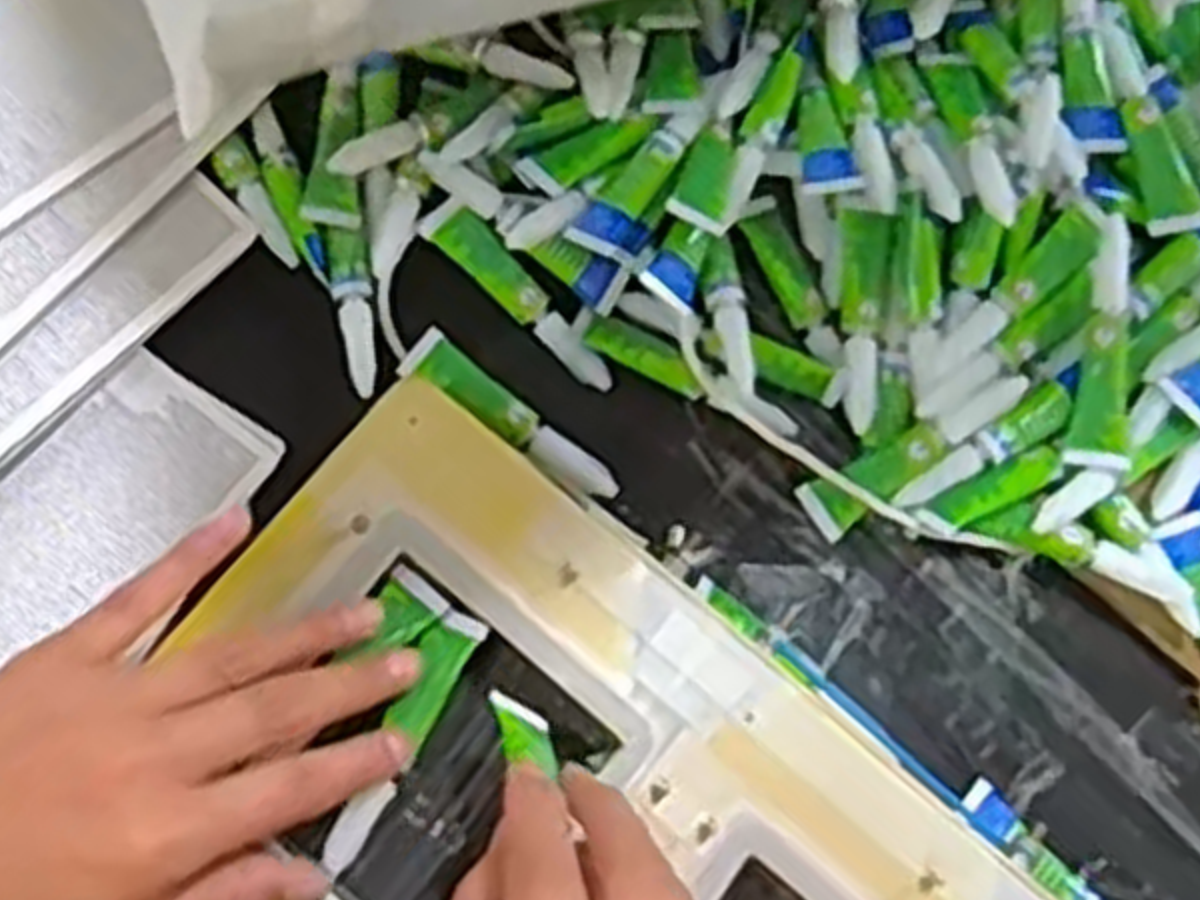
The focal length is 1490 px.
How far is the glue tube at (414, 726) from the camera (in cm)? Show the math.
Edge pixels: (466, 614), (320, 868)
True span ≈ 8.6 cm
Span in the image = sqrt((466 - 320)^2 + (868 - 614)^2) = 293 px
Depth = focal length * true span / span in the image = 1490 * 8.6 / 293 = 43.7 cm
